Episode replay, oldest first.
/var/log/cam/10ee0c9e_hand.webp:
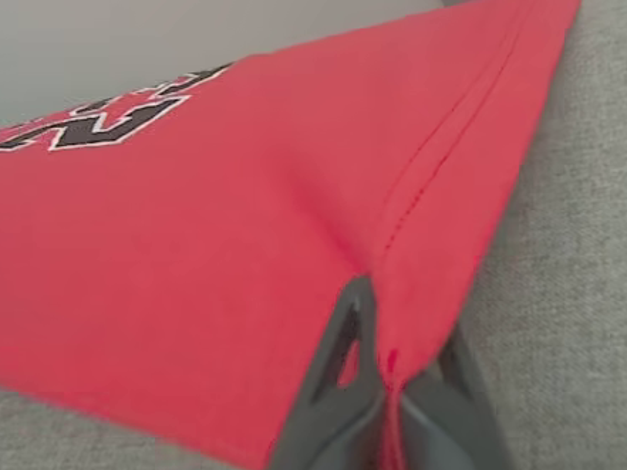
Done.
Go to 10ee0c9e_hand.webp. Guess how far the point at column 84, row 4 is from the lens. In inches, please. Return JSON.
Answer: {"value_in": 21.3}
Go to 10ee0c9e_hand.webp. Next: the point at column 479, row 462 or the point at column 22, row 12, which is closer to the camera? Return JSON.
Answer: {"value": "point at column 479, row 462"}
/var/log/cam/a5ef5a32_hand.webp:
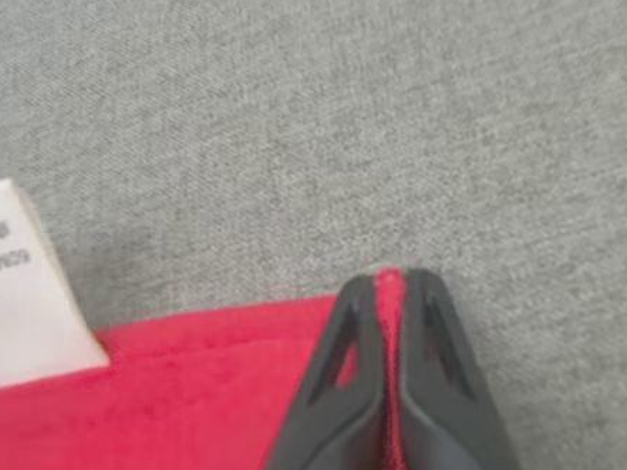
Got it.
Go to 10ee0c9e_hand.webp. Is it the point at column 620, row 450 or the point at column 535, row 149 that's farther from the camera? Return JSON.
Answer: {"value": "point at column 535, row 149"}
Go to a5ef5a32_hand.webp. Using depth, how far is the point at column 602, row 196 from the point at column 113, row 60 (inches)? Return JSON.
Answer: {"value_in": 4.1}
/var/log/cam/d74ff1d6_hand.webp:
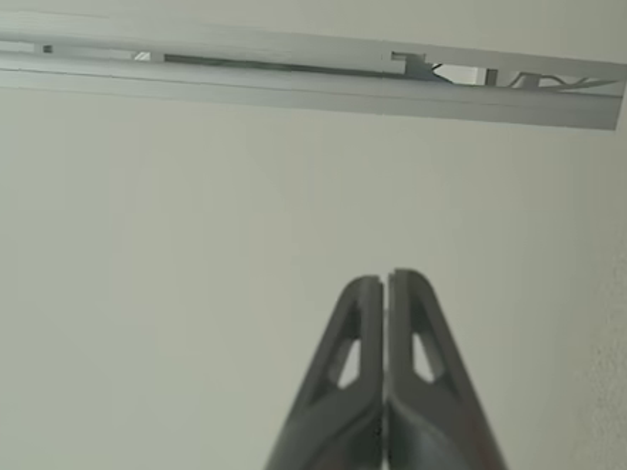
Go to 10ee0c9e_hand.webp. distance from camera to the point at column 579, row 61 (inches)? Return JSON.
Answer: {"value_in": 6.9}
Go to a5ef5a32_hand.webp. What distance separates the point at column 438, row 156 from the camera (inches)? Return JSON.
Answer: {"value_in": 4.2}
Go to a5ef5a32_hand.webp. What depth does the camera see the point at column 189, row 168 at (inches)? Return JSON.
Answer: {"value_in": 5.1}
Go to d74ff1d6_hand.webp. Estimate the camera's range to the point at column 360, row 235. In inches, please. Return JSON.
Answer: {"value_in": 30.1}
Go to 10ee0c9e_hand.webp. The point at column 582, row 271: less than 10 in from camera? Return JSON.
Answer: {"value": true}
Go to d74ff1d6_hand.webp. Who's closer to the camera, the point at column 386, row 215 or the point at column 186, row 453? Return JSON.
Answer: {"value": "point at column 386, row 215"}
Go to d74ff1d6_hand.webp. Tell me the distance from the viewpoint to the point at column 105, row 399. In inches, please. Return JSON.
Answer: {"value_in": 33.9}
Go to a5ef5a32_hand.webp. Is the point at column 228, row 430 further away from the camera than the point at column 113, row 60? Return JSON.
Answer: {"value": false}
